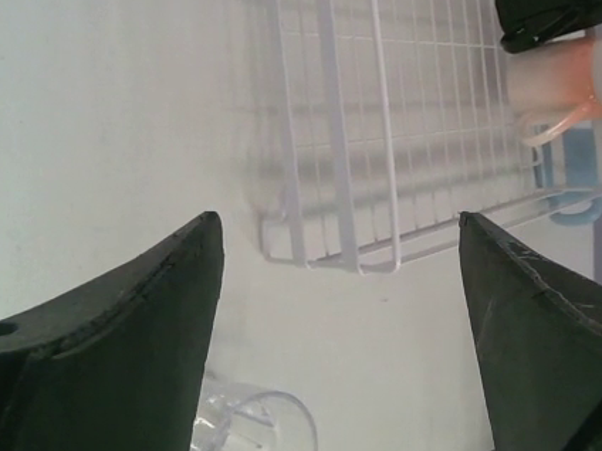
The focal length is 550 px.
Fingertips to the rack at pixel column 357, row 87, what's the distance, in millimeters? Format: JSON
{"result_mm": 365}

